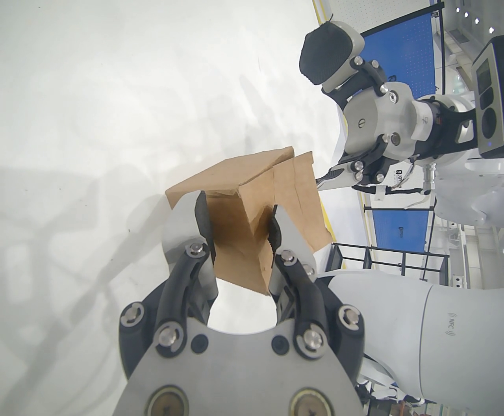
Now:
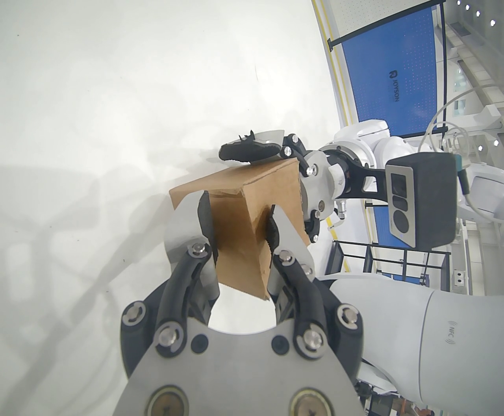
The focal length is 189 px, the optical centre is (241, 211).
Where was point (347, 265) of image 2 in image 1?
[345, 267]
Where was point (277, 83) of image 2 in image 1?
[279, 77]
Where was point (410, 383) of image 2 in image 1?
[410, 376]
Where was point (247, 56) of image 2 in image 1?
[251, 49]
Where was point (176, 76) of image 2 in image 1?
[185, 61]
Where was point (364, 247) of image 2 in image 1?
[363, 250]
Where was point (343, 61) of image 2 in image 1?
hidden
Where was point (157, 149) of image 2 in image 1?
[166, 128]
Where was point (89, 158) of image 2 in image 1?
[102, 129]
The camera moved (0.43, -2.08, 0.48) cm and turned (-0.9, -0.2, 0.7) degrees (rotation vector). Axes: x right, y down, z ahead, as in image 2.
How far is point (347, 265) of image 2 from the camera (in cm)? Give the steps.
In image 1: (345, 267)
Lens distortion: small
With the camera's turn undone = (345, 267) rotated by (0.9, 0.2, -0.7) degrees = (346, 263)
Shift in y = 263 − 265 = -2 px, too small to triangulate
Depth ≈ 278.5 cm
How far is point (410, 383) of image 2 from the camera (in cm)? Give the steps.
In image 1: (410, 376)
Lens distortion: too large to triangulate
Depth ≈ 28.6 cm
